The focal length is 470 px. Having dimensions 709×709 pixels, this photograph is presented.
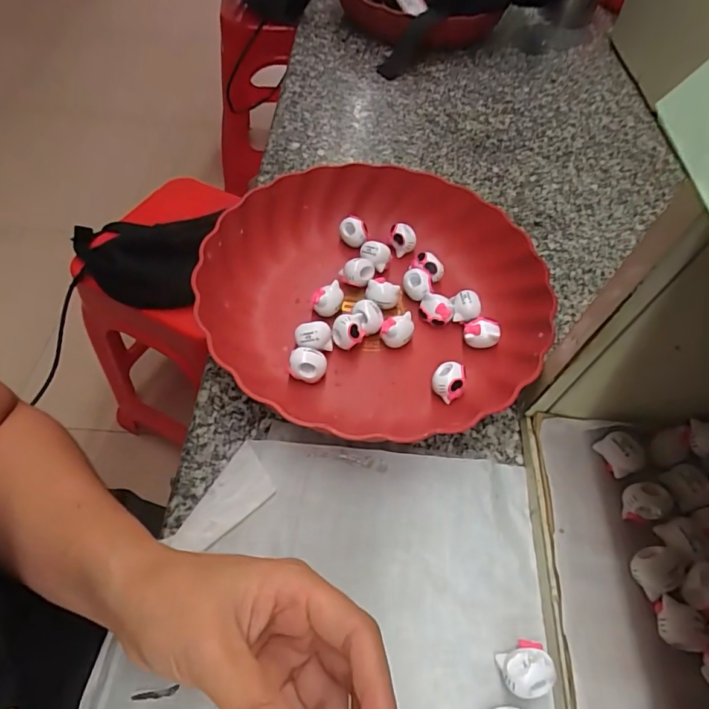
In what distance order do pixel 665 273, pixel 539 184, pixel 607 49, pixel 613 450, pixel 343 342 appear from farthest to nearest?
pixel 607 49 > pixel 539 184 > pixel 343 342 > pixel 613 450 > pixel 665 273

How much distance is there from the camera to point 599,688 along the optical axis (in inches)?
8.96

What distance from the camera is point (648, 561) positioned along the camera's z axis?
249 millimetres

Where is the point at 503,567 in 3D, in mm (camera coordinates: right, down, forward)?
(86, 122, 268)

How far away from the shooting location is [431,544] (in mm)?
273

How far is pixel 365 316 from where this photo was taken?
0.339 metres

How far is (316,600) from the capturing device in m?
0.180

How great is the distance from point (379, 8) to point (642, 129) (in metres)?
0.351

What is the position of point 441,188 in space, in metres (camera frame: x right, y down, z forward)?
(0.073, -0.139, 0.391)

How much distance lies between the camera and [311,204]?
1.330 feet

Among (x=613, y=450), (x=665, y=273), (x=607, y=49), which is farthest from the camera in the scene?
(x=607, y=49)

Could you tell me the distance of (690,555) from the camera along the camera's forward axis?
251 millimetres

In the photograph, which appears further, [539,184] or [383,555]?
[539,184]

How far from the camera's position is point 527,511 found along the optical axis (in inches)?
11.36

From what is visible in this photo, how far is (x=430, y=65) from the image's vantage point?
1.971 feet

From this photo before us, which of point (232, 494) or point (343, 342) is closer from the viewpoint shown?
point (232, 494)

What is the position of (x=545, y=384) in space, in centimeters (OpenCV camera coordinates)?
(11.4, 1.8, 28.1)

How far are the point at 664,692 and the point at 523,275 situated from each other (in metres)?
0.259

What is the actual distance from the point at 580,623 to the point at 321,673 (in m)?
0.141

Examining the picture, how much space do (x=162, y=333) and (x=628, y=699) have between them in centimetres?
65.0

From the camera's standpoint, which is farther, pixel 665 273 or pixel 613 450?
pixel 613 450

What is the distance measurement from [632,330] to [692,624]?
14.8cm

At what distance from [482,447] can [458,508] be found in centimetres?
5.0
